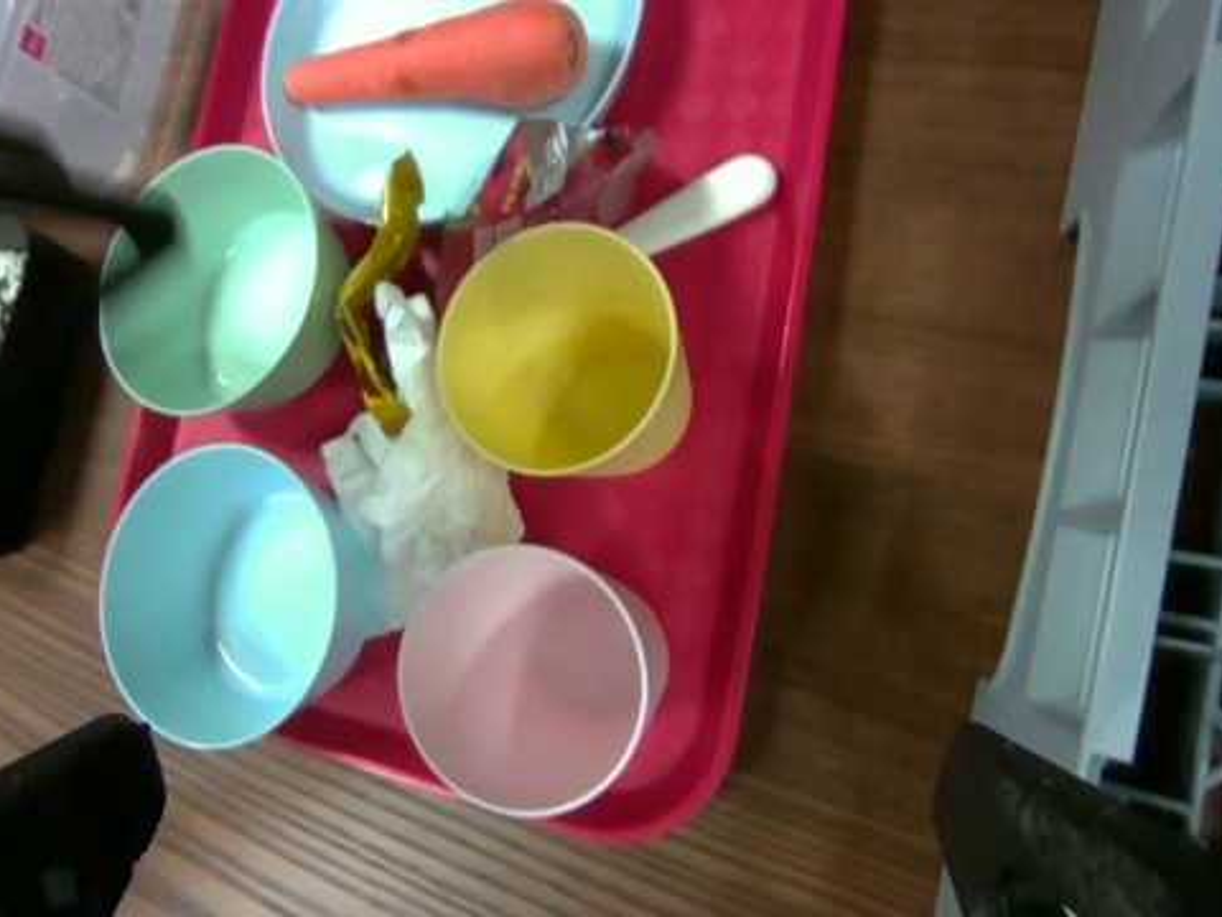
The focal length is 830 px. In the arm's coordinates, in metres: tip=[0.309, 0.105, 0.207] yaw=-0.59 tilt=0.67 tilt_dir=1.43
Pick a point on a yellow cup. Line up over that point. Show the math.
Yellow cup: pixel (566, 393)
Going straight down, the gripper lands at: (731, 653)
Error right in the picture ≈ -0.060 m
Error up in the picture ≈ 0.096 m
Picture right, in the arm's axes = (cos(yaw), sin(yaw)) = (cos(-0.59), sin(-0.59)) = (0.831, -0.556)
Picture up, in the arm's axes = (-sin(yaw), cos(yaw)) = (0.556, 0.831)
Move = error right * picture right + error up * picture up = -0.060 * (0.831, -0.556) + 0.096 * (0.556, 0.831) = (0.004, 0.113) m
New position = tip + move = (0.309, 0.105) + (0.004, 0.113) = (0.313, 0.218) m
Distance to move = sqrt(0.004^2 + 0.113^2) = 0.113 m
Lined up before the move (within 0.02 m)? 0.113 >= 0.02, so no
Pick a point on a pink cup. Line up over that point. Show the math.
Pink cup: pixel (533, 645)
Going straight down, the gripper lands at: (731, 653)
Error right in the picture ≈ -0.073 m
Error up in the picture ≈ 0.001 m
Picture right, in the arm's axes = (cos(yaw), sin(yaw)) = (cos(-0.59), sin(-0.59)) = (0.831, -0.556)
Picture up, in the arm's axes = (-sin(yaw), cos(yaw)) = (0.556, 0.831)
Move = error right * picture right + error up * picture up = -0.073 * (0.831, -0.556) + 0.001 * (0.556, 0.831) = (-0.060, 0.041) m
New position = tip + move = (0.309, 0.105) + (-0.060, 0.041) = (0.249, 0.146) m
Distance to move = sqrt((-0.060)^2 + 0.041^2) = 0.073 m
Lined up before the move (within 0.02 m)? 0.073 >= 0.02, so no
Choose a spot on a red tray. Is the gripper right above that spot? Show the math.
Red tray: pixel (731, 77)
Going straight down, the gripper lands at: (731, 653)
Error right in the picture ≈ 0.005 m
Error up in the picture ≈ 0.222 m
Picture right, in the arm's axes = (cos(yaw), sin(yaw)) = (cos(-0.59), sin(-0.59)) = (0.831, -0.556)
Picture up, in the arm's axes = (-sin(yaw), cos(yaw)) = (0.556, 0.831)
Move = error right * picture right + error up * picture up = 0.005 * (0.831, -0.556) + 0.222 * (0.556, 0.831) = (0.128, 0.182) m
New position = tip + move = (0.309, 0.105) + (0.128, 0.182) = (0.437, 0.287) m
Distance to move = sqrt(0.128^2 + 0.182^2) = 0.223 m
Lined up (within 0.02 m)? 0.223 >= 0.02, so no
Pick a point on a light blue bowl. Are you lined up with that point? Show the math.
Light blue bowl: pixel (238, 576)
Going straight down, the gripper lands at: (731, 653)
Error right in the picture ≈ -0.224 m
Error up in the picture ≈ 0.026 m
Picture right, in the arm's axes = (cos(yaw), sin(yaw)) = (cos(-0.59), sin(-0.59)) = (0.831, -0.556)
Picture up, in the arm's axes = (-sin(yaw), cos(yaw)) = (0.556, 0.831)
Move = error right * picture right + error up * picture up = -0.224 * (0.831, -0.556) + 0.026 * (0.556, 0.831) = (-0.172, 0.146) m
New position = tip + move = (0.309, 0.105) + (-0.172, 0.146) = (0.137, 0.251) m
Distance to move = sqrt((-0.172)^2 + 0.146^2) = 0.226 m
Lined up (within 0.02 m)? 0.226 >= 0.02, so no
